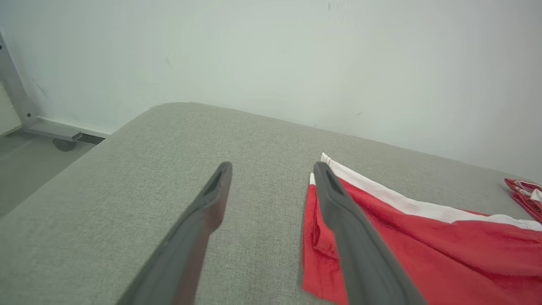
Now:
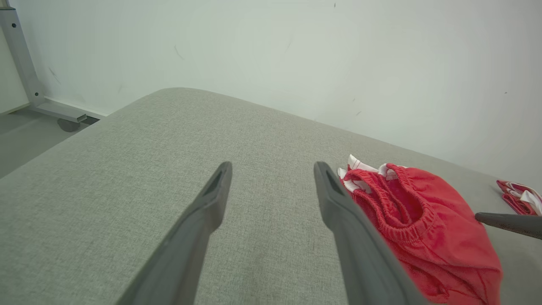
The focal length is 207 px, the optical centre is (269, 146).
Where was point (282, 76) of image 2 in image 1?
[277, 80]
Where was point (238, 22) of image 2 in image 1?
[228, 28]
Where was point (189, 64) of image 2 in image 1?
[181, 74]
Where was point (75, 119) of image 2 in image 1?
[71, 138]
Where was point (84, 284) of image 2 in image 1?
out of view
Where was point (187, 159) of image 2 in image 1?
[185, 183]
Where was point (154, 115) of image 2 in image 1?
[148, 135]
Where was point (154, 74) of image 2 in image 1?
[146, 87]
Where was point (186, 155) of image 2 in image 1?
[183, 178]
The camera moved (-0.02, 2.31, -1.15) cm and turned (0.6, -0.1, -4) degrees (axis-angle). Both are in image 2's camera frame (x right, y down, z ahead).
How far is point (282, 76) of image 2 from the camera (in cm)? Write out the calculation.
Same point in image 1: (277, 80)
Lens distortion: small
With the camera's turn undone = (277, 80) rotated by (-0.6, 0.1, 4) degrees = (282, 83)
Disparity in y = 83 − 76 = 7 px, too small to triangulate
Depth ≈ 58.6 cm
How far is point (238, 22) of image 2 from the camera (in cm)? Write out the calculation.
Same point in image 1: (228, 28)
Lens distortion: small
With the camera's turn undone = (228, 28) rotated by (-0.6, 0.1, 4) degrees = (237, 28)
Disparity in y = 28 − 22 = 6 px, too small to triangulate
Depth ≈ 53.0 cm
